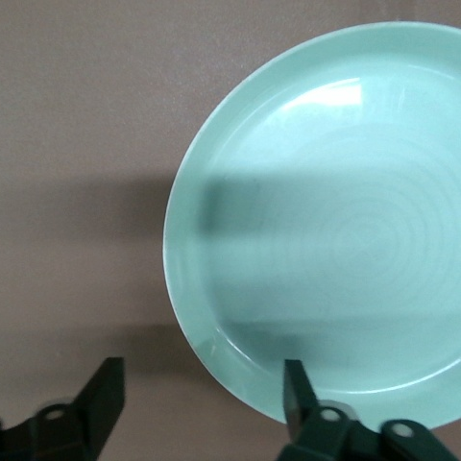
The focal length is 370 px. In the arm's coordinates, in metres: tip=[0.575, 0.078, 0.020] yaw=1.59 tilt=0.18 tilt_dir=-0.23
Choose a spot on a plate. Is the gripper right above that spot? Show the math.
Plate: at (349, 225)
Going straight down, the gripper lands at: (206, 359)
Gap right in the image ≈ 0.067 m
Gap up in the image ≈ 0.061 m
Image right, in the arm's axes = (cos(yaw), sin(yaw)) = (cos(1.59), sin(1.59)) = (-0.019, 1.000)
Image up, in the arm's axes = (-sin(yaw), cos(yaw)) = (-1.000, -0.019)
Move = gap right * image right + gap up * image up = 0.067 * (-0.019, 1.000) + 0.061 * (-1.000, -0.019) = (-0.062, 0.066) m
Goal = tip + move = (0.575, 0.078) + (-0.062, 0.066) = (0.513, 0.144) m
Distance to move = sqrt((-0.062)^2 + 0.066^2) = 0.091 m
Lined up (within 0.02 m)? 0.091 >= 0.02, so no
